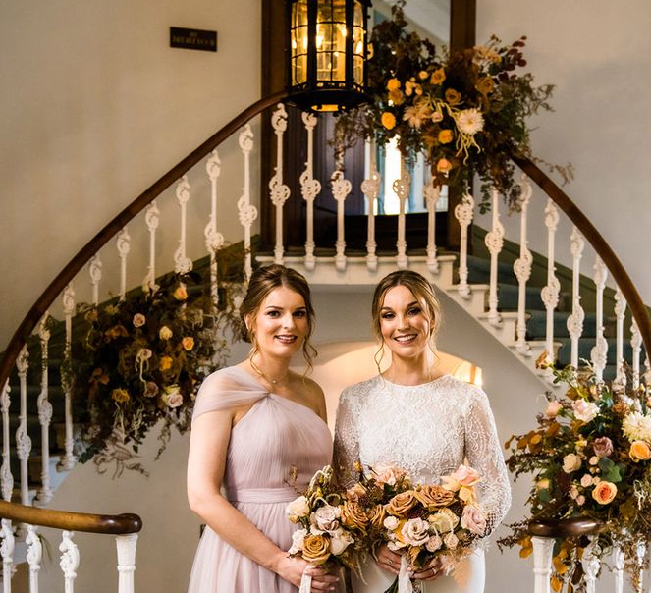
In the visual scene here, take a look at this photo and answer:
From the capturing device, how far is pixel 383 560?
7.68 feet

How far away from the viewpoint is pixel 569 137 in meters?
5.55

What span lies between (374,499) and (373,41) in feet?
9.15

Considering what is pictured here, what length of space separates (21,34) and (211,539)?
162 inches

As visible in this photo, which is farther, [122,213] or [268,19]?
[268,19]

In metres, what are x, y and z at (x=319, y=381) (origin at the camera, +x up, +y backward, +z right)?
(-0.56, -5.52, -0.04)

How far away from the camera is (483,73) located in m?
4.28

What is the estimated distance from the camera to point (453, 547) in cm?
221

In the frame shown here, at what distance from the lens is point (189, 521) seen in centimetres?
526

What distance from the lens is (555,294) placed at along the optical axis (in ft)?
13.8

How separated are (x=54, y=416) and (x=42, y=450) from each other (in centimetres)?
40

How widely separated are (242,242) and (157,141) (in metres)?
1.53

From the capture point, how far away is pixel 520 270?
4.28 metres

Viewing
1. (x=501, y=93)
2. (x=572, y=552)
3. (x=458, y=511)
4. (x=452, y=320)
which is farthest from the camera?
(x=452, y=320)

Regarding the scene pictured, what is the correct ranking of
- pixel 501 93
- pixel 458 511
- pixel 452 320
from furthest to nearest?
pixel 452 320, pixel 501 93, pixel 458 511

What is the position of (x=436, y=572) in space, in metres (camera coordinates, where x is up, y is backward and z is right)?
(-0.77, -2.34, 0.31)

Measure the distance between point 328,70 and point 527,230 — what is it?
8.93ft

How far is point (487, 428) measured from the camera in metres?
2.60

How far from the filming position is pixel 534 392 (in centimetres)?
507

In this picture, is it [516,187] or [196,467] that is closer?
[196,467]

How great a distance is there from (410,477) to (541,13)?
4.06 meters

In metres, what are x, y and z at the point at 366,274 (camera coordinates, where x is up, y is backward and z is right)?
(0.12, -4.64, 0.23)

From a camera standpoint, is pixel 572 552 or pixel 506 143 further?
pixel 506 143
